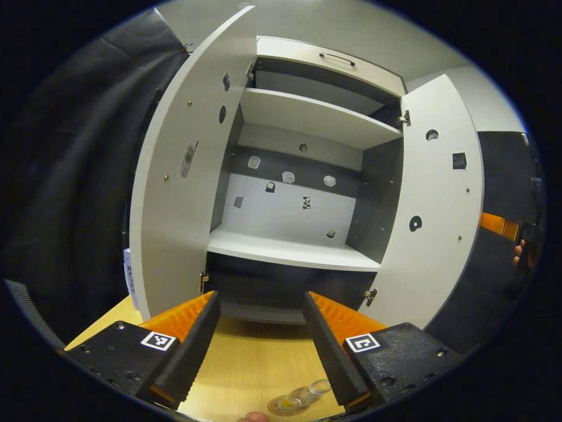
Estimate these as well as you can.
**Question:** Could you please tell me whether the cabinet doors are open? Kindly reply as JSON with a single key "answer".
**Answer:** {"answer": "yes"}

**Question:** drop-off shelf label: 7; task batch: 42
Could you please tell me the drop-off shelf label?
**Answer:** Shelf label 7

**Question:** please estimate depth for the point at (373, 274)
I need it in cm. Answer in JSON.
**Answer:** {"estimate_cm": 44.6}

**Question:** Where along the depth axis is the point at (224, 225), counting from the camera in cm? Answer in JSON.
**Answer:** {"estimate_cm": 65.5}

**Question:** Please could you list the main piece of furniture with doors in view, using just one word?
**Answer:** Cabinet

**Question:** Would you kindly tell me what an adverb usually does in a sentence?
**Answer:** An adverb usually modifies a verb, an adjective or another adverb.

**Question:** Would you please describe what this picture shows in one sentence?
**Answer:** A wide-angle view from a gripper shows an open white cabinet with stickers on its doors and back panel, standing on a light wooden surface with a clear glass object near the front.

**Question:** camera distance: the point at (123, 241) less than the cabinet at (294, 252)? Answer in JSON.
**Answer:** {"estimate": false}

**Question:** How far is the point at (182, 89) from where the picture was taken in cm? Answer in JSON.
**Answer:** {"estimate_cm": 12.4}

